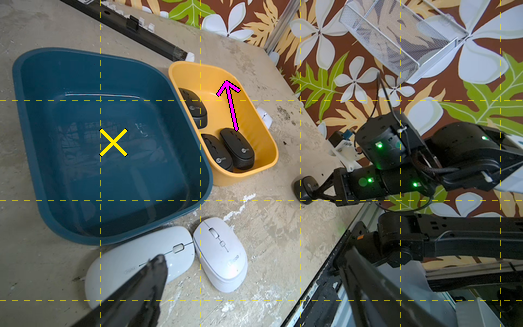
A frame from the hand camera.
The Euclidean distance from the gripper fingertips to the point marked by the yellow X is 287 millimetres.
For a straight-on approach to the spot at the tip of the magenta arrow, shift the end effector 78 millimetres left and 47 millimetres up.
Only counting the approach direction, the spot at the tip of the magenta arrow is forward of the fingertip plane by 401 millimetres.
